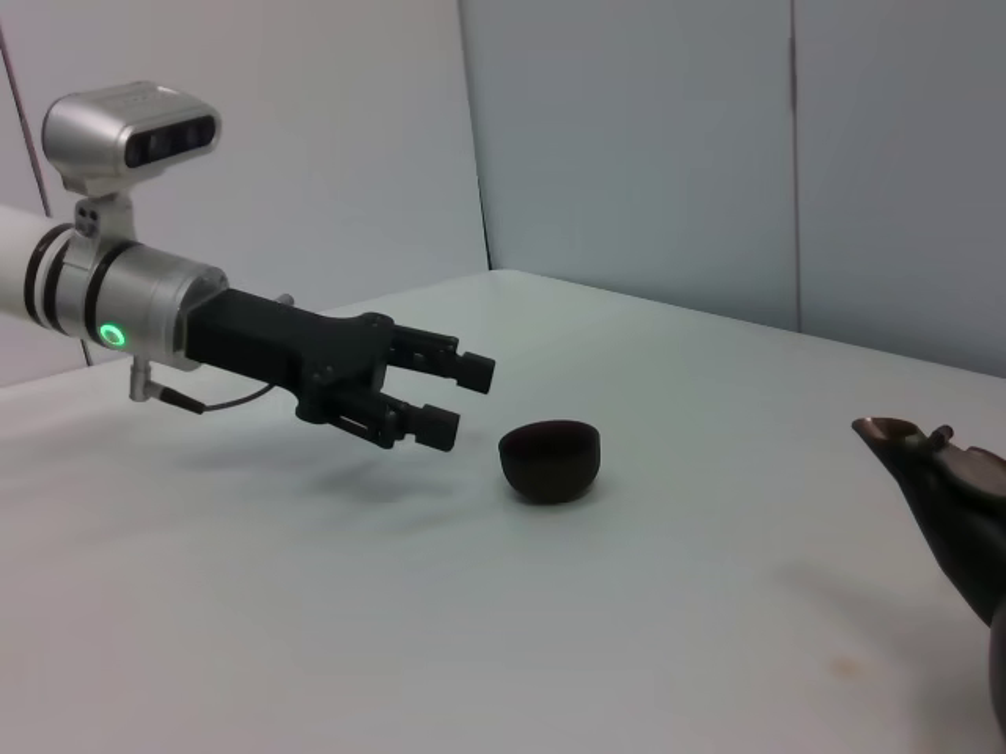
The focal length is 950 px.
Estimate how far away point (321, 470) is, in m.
0.538
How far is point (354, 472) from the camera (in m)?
0.531
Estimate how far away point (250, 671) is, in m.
0.362
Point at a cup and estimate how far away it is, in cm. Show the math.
Position in the image: (550, 459)
Edges: (502, 462), (599, 462)
Span in the image = 599 - 502 = 97 px
Actual span ≈ 4.8 cm
Depth = focal length · actual span / span in the image = 950 · 4.8 / 97 = 47.0 cm
